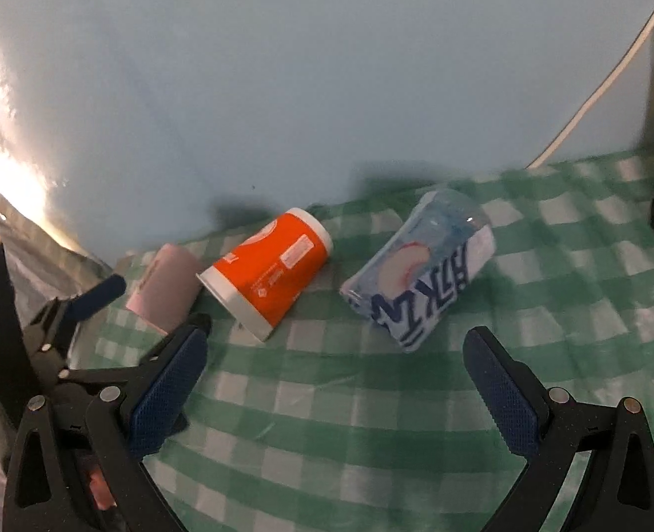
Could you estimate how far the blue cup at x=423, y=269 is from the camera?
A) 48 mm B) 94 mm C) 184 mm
C
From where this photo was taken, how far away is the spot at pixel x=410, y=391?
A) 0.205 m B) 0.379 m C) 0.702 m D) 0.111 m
A
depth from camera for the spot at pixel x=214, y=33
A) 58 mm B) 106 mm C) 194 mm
C
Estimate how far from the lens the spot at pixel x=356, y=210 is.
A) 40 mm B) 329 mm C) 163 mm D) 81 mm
B
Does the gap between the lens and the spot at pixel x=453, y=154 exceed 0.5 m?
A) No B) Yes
A
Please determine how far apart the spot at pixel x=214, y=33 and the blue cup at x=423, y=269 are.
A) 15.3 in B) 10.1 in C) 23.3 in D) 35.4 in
B
